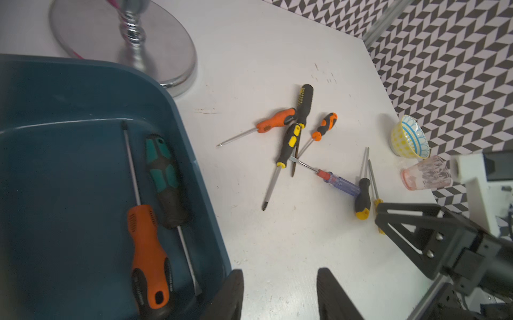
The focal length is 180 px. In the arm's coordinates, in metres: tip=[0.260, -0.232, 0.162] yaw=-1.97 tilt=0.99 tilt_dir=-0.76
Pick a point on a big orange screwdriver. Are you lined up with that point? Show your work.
Big orange screwdriver: pixel (152, 278)
Going straight down, the gripper lands at: (211, 263)
Error right in the image ≈ -0.058 m
Error up in the image ≈ -0.009 m
Image right, in the arm's axes = (cos(yaw), sin(yaw)) = (cos(-1.97), sin(-1.97)) = (-0.389, -0.921)
Image up, in the arm's axes = (-sin(yaw), cos(yaw)) = (0.921, -0.389)
Move = error right × image right + error up × image up = -0.058 × (-0.389, -0.921) + (-0.009) × (0.921, -0.389) = (0.014, 0.057) m
New position = tip + move = (0.260, -0.232) + (0.014, 0.057) = (0.274, -0.175) m
Length of the move = √(0.014² + 0.057²) = 0.059 m
Lined up (within 0.02 m)? 0.059 ≥ 0.02, so no
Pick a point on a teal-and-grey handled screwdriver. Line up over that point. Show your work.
Teal-and-grey handled screwdriver: pixel (161, 163)
Going straight down, the gripper lands at: (211, 263)
Error right in the image ≈ -0.073 m
Error up in the image ≈ 0.090 m
Image right, in the arm's axes = (cos(yaw), sin(yaw)) = (cos(-1.97), sin(-1.97)) = (-0.389, -0.921)
Image up, in the arm's axes = (-sin(yaw), cos(yaw)) = (0.921, -0.389)
Move = error right × image right + error up × image up = -0.073 × (-0.389, -0.921) + 0.090 × (0.921, -0.389) = (0.111, 0.032) m
New position = tip + move = (0.260, -0.232) + (0.111, 0.032) = (0.371, -0.200) m
Length of the move = √(0.111² + 0.032²) = 0.116 m
Already lined up (within 0.02 m)? 0.116 ≥ 0.02, so no
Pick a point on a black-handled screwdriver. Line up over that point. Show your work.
Black-handled screwdriver: pixel (307, 89)
Going straight down, the gripper lands at: (211, 263)
Error right in the image ≈ 0.142 m
Error up in the image ≈ 0.298 m
Image right, in the arm's axes = (cos(yaw), sin(yaw)) = (cos(-1.97), sin(-1.97)) = (-0.389, -0.921)
Image up, in the arm's axes = (-sin(yaw), cos(yaw)) = (0.921, -0.389)
Move = error right × image right + error up × image up = 0.142 × (-0.389, -0.921) + 0.298 × (0.921, -0.389) = (0.219, -0.247) m
New position = tip + move = (0.260, -0.232) + (0.219, -0.247) = (0.479, -0.479) m
Length of the move = √(0.219² + (-0.247)²) = 0.330 m
Already lined up (within 0.02 m)? 0.330 ≥ 0.02, so no
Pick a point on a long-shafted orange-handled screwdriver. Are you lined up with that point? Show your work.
Long-shafted orange-handled screwdriver: pixel (282, 119)
Going straight down, the gripper lands at: (211, 263)
Error right in the image ≈ 0.087 m
Error up in the image ≈ 0.214 m
Image right, in the arm's axes = (cos(yaw), sin(yaw)) = (cos(-1.97), sin(-1.97)) = (-0.389, -0.921)
Image up, in the arm's axes = (-sin(yaw), cos(yaw)) = (0.921, -0.389)
Move = error right × image right + error up × image up = 0.087 × (-0.389, -0.921) + 0.214 × (0.921, -0.389) = (0.163, -0.163) m
New position = tip + move = (0.260, -0.232) + (0.163, -0.163) = (0.423, -0.395) m
Length of the move = √(0.163² + (-0.163)²) = 0.231 m
Lined up (within 0.02 m)? 0.231 ≥ 0.02, so no
